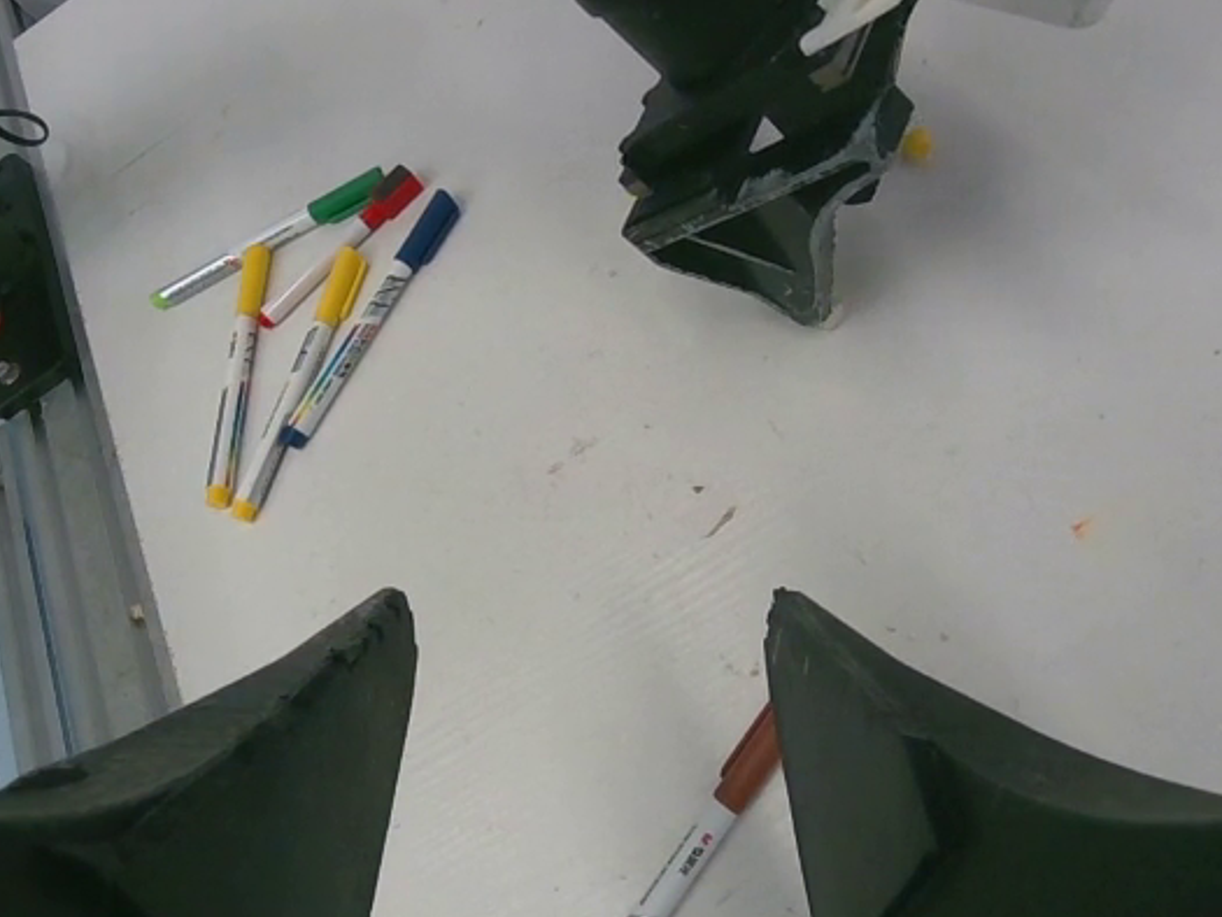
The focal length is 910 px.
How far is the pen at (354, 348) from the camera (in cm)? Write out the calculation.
True size: about 13.8 cm
Edge pixels: (292, 445), (451, 199)
Size in the image = sqrt((451 - 292)^2 + (445 - 199)^2) = 293 px
Depth = focal length * true size / size in the image = 910 * 13.8 / 293 = 42.9 cm
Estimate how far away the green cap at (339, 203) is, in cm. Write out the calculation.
True size: about 3.6 cm
Edge pixels: (314, 218), (377, 182)
Size in the image = sqrt((377 - 314)^2 + (218 - 182)^2) = 73 px
Depth = focal length * true size / size in the image = 910 * 3.6 / 73 = 44.9 cm
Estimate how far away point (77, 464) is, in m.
0.460
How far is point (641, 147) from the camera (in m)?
0.279
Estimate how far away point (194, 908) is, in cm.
6.9
